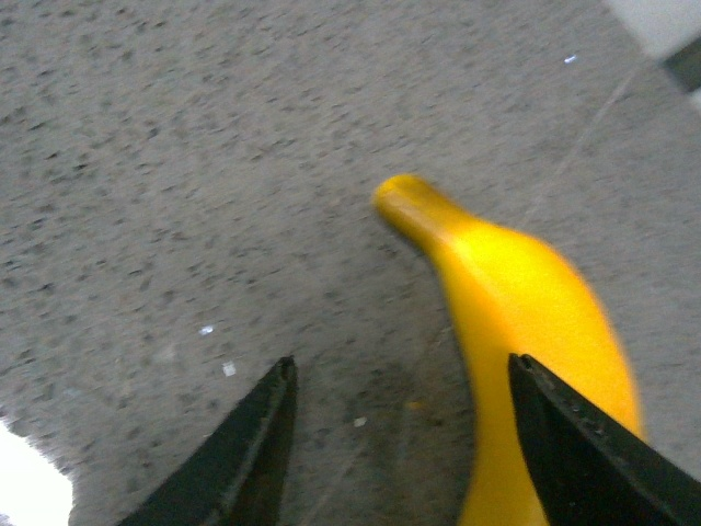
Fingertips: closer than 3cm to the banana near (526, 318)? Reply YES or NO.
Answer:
NO
